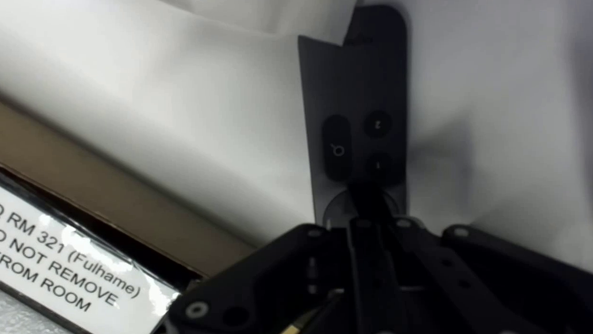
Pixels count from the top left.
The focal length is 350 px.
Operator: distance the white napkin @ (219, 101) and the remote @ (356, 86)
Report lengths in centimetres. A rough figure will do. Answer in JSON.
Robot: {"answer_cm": 6}
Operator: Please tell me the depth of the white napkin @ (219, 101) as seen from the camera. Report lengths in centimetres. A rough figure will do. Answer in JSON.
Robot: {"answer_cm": 16}
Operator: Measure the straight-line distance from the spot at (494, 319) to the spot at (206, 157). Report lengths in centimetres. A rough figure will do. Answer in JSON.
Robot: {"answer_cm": 13}
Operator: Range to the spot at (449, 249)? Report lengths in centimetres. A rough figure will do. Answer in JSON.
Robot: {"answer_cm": 10}
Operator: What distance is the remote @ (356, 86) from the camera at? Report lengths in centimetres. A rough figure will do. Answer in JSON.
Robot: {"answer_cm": 15}
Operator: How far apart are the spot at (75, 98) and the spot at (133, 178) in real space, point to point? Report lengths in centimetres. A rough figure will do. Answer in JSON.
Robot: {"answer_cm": 4}
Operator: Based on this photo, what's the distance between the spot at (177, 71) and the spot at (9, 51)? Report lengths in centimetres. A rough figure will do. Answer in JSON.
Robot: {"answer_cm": 7}
